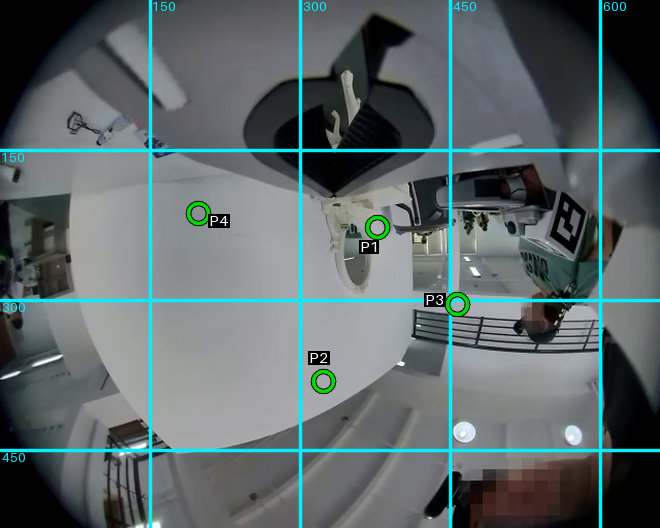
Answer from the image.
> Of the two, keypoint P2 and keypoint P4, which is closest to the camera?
keypoint P4
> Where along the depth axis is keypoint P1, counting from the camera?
1.71 m
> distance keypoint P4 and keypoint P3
3.87 m
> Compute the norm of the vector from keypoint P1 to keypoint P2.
1.61 m
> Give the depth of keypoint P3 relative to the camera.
2.58 m
